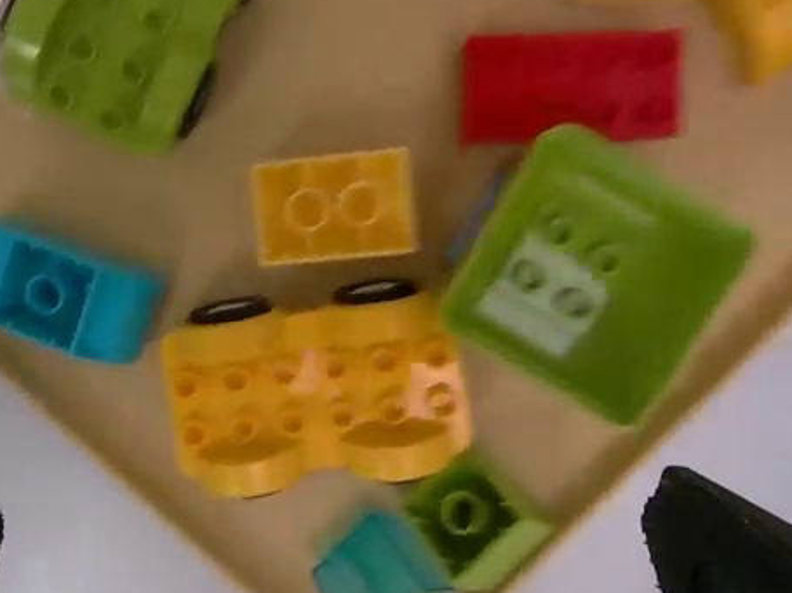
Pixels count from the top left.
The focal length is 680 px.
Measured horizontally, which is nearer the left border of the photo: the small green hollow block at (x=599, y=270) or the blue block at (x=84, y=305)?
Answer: The blue block
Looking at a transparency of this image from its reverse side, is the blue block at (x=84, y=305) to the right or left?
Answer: Right
